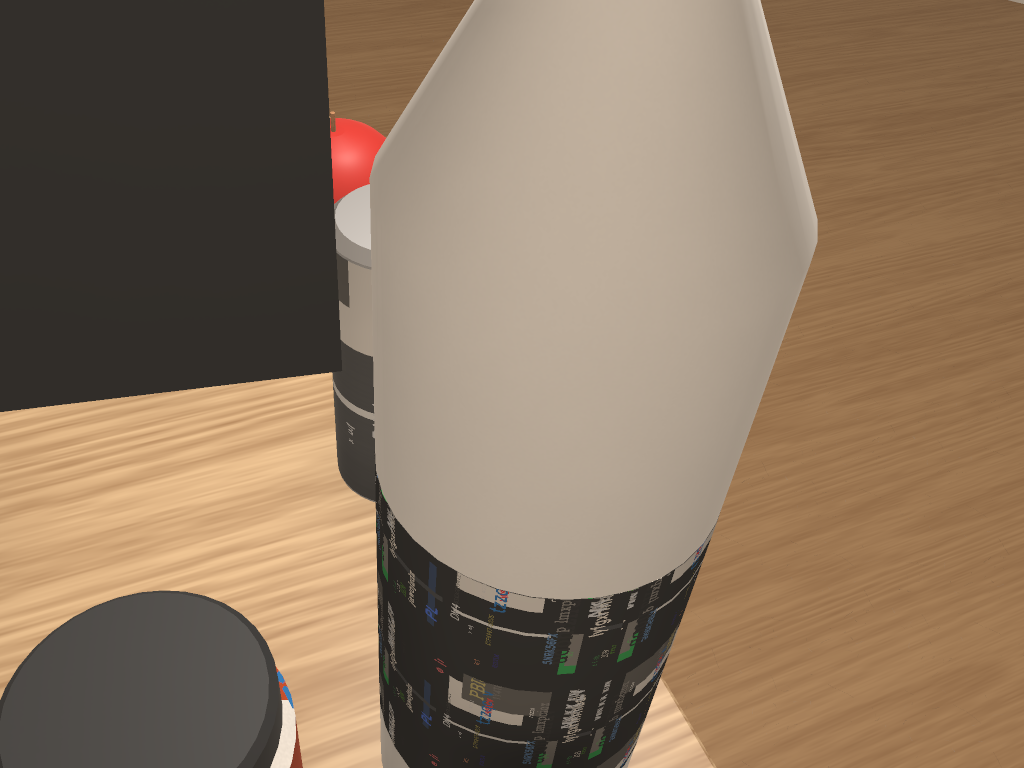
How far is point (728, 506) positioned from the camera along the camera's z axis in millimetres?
1232

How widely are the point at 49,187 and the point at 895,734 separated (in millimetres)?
1014

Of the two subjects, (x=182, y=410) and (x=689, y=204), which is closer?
(x=689, y=204)

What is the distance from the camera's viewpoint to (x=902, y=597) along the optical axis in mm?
1154

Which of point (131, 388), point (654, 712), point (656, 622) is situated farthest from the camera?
point (654, 712)

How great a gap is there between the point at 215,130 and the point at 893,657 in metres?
1.038

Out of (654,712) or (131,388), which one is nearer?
(131,388)

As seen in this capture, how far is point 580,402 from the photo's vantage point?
17.6 centimetres

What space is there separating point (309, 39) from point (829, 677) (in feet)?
3.259

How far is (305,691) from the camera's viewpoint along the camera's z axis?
1.197ft

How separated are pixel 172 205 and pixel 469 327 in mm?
139

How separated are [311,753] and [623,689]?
142 millimetres

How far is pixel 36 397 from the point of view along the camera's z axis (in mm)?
308

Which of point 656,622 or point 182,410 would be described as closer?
point 656,622

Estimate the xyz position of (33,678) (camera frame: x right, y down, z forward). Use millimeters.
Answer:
(-106, 65, 221)

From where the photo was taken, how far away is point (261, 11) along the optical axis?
0.244 meters

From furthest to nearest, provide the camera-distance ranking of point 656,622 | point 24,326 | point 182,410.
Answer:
point 182,410 → point 24,326 → point 656,622

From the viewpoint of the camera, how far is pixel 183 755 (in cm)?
21.1

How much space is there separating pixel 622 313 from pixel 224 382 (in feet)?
0.641

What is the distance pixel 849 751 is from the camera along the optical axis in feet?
3.319

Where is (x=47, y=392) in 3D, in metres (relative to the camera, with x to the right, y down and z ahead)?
(-0.144, 0.003, 0.308)

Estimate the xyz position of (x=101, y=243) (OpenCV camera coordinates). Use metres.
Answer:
(-0.114, -0.039, 0.277)

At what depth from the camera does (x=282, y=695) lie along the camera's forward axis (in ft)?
0.793
